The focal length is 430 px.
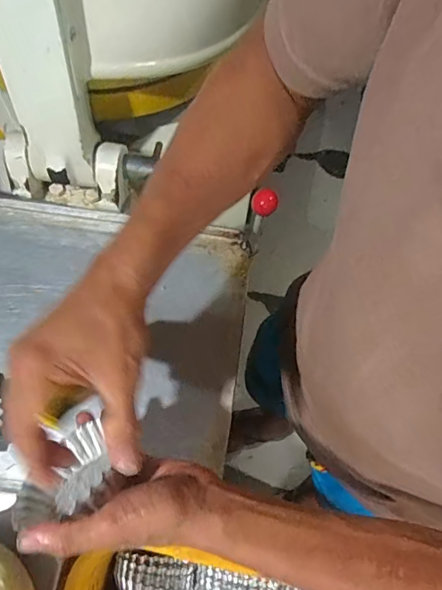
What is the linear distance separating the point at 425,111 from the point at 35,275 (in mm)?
429

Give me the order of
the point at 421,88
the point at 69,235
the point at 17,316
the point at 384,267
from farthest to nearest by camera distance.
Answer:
the point at 69,235 → the point at 17,316 → the point at 384,267 → the point at 421,88

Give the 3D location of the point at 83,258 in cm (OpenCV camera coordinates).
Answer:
(-16.8, -4.0, 52.2)

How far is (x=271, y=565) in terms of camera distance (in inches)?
10.11

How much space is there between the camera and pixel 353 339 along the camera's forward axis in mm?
322

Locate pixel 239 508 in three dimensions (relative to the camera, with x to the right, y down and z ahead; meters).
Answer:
(0.012, 0.147, 0.277)

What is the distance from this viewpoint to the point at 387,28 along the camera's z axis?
240 mm

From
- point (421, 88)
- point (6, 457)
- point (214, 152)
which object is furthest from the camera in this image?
point (6, 457)

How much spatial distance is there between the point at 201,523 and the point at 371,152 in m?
0.25

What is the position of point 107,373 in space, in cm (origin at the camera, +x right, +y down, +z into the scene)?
(-6.9, 4.8, 24.9)

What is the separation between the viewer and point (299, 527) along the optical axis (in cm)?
27.4

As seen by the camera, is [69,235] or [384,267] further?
[69,235]

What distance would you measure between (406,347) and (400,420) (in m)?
0.06

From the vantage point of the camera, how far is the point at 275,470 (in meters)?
1.19

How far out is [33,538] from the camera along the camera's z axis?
244mm

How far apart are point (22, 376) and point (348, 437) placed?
27.8cm

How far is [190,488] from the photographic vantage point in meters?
0.28

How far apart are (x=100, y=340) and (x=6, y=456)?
0.26 m

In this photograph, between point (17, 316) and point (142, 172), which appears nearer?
point (17, 316)

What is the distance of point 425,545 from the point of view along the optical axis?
27.1cm

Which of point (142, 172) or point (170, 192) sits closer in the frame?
point (170, 192)

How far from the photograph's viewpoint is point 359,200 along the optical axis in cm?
28.4

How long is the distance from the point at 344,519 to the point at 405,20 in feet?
0.94
